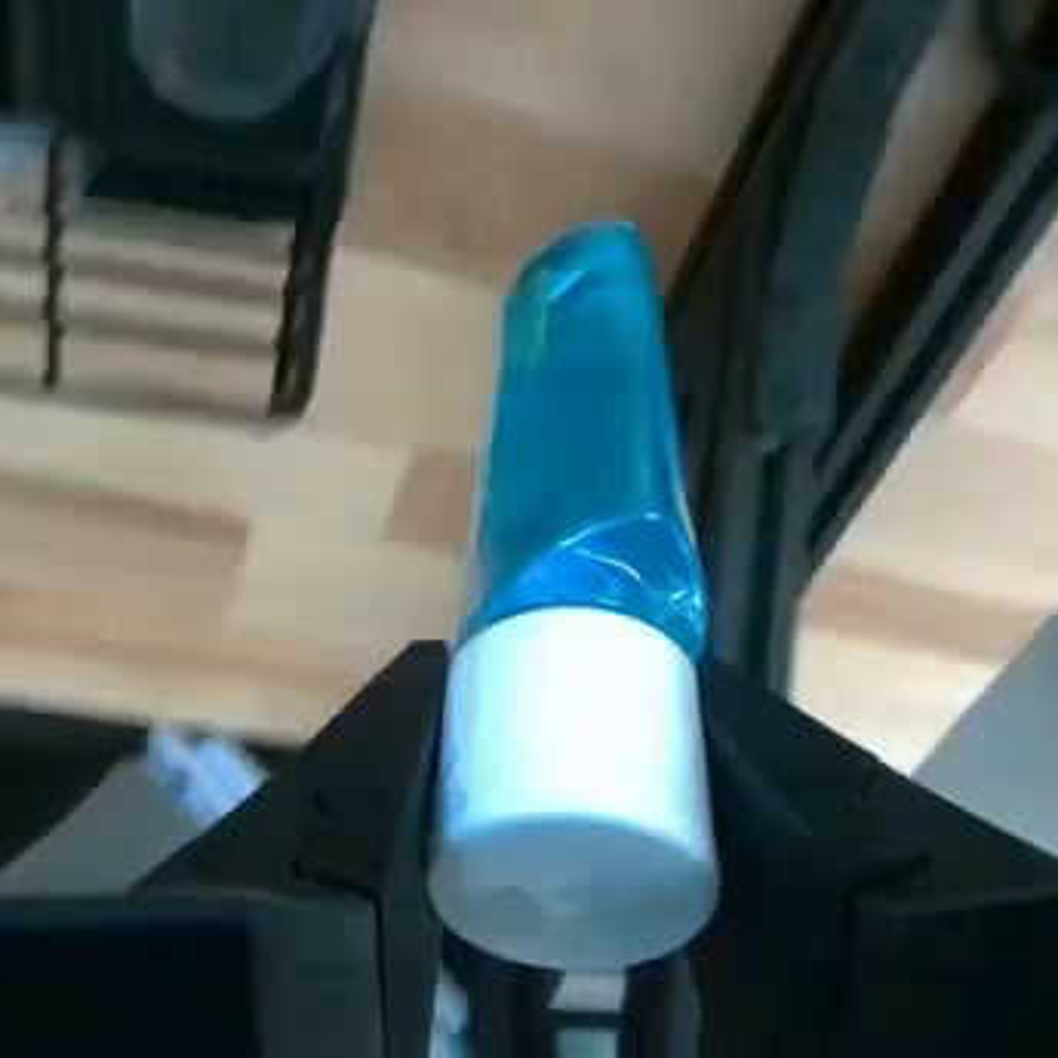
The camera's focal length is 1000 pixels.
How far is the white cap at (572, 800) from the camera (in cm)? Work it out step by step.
Actual size: about 2.8 cm
Edges: (572, 610), (572, 970)
Size in the image = 970 - 610 = 360 px
Depth = focal length * actual size / size in the image = 1000 * 2.8 / 360 = 7.8 cm
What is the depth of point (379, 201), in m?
0.23
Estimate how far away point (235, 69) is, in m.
0.20
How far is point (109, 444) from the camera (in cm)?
26.6
